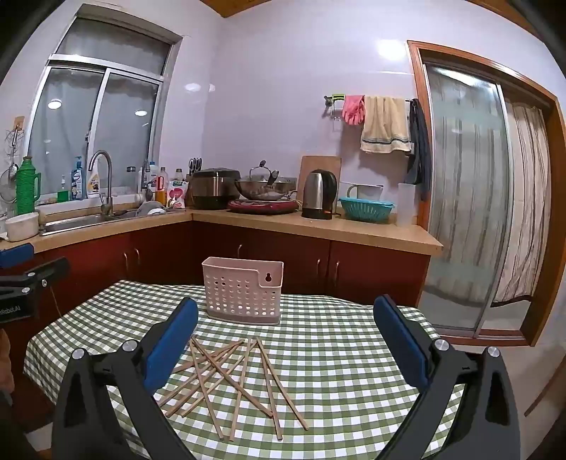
Q: Can you tell how far the point at (306, 221) is from the camera? A rough figure will do.
A: 89 cm.
Q: Can you tell how far the point at (330, 360) is from the camera? A rough figure will do.
A: 38 cm.
Q: Can you tell how far the point at (284, 214) is from the camera? A rough figure will do.
A: 110 cm.
Q: Can you tell how far the point at (399, 195) is from the camera? A rough figure will do.
A: 94 cm.
Q: Can you tell how far the point at (422, 223) is from the camera? A rough figure will do.
A: 106 cm.
Q: Can you tell how far the point at (329, 72) is from the camera? A rough figure will do.
A: 114 cm.
Q: What's the camera's distance to the point at (460, 270)? A rough figure will do.
A: 121 cm.
